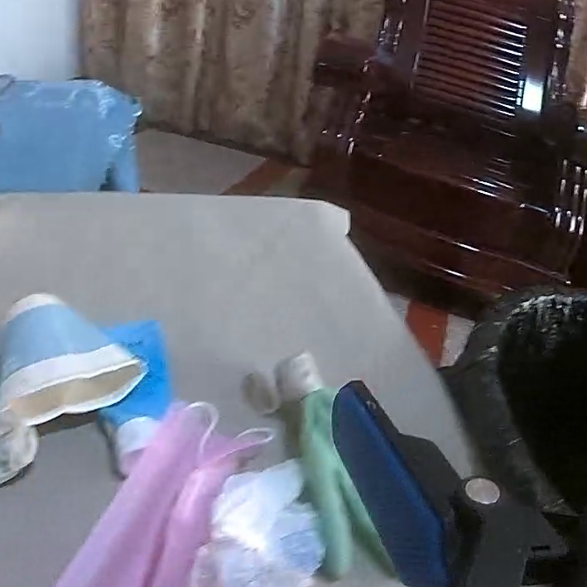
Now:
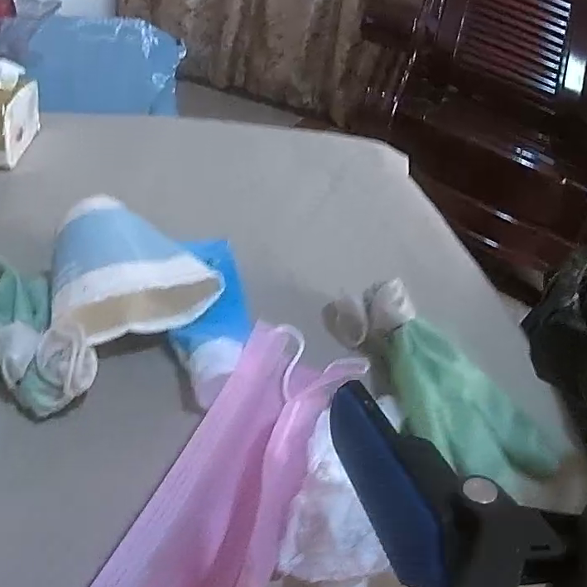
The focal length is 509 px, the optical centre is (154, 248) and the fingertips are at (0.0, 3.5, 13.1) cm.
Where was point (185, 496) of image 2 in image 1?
[107, 549]
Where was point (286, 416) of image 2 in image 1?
[191, 484]
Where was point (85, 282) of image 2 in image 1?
[24, 375]
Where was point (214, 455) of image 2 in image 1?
[130, 516]
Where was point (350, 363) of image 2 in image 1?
[259, 431]
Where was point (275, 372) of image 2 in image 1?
[190, 443]
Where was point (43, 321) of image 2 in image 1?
out of view
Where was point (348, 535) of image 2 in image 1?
[234, 582]
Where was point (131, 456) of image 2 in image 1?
[66, 516]
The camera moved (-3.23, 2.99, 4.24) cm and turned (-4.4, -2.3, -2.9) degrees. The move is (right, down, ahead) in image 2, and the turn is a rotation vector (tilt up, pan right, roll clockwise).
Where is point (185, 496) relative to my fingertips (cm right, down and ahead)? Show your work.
Match in image 1: (107, 549)
Lens distortion: too large to triangulate
Depth by eye ≈ 18.5 cm
Right of the camera ≈ 1.3 cm
Down from the camera ≈ 9.9 cm
Offset = (right, down, depth) - fingertips = (1.3, 9.9, 18.5) - (0.0, 3.5, 13.1) = (1.3, 6.4, 5.4) cm
Between the fingers? no
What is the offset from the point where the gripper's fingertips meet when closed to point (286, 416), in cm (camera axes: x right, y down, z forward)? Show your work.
Match in image 1: (191, 484)
Lens distortion: large, but it mostly cancels out here
With the camera's turn undone = (191, 484) rotated by (4.4, 2.3, 2.9) degrees = (199, 441)
Shift in x = 199 - 286 = -87 px
Pixels from centre = 199 - 154 = 45 px
Depth = (focal length · move right - pixels from centre · move ahead) / shift = (509 · (-3.23) - 45 · 4.24) / (-87) = (-1644.07 - 190.8) / (-87) = -1834.87 / (-87) = 21.1 cm
Right of the camera ≈ 5.8 cm
Down from the camera ≈ 7.4 cm
Offset = (right, down, depth) - fingertips = (5.8, 7.4, 21.1) - (0.0, 3.5, 13.1) = (5.8, 3.9, 8.0) cm
Between the fingers? no
